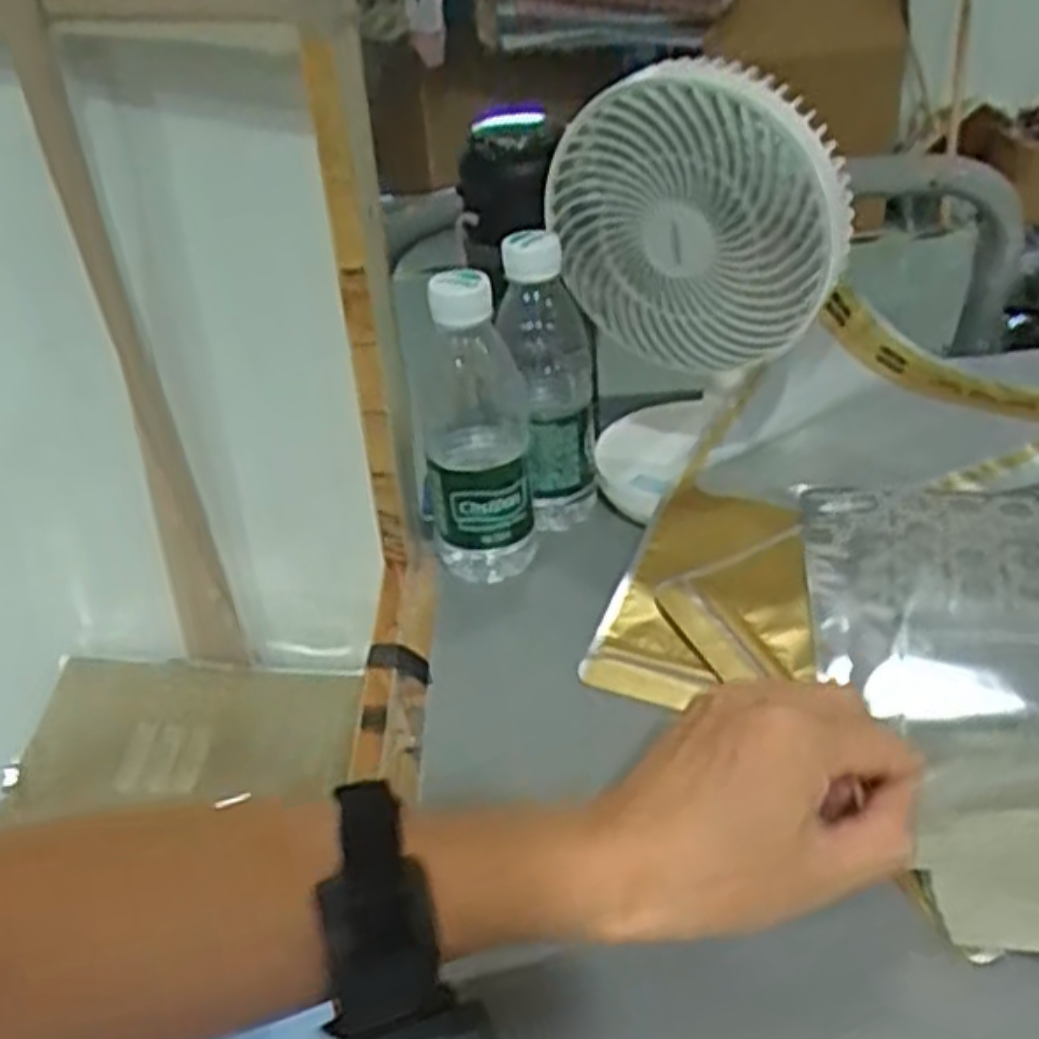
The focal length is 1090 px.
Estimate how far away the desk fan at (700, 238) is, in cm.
62.1
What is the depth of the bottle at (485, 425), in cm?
61.1
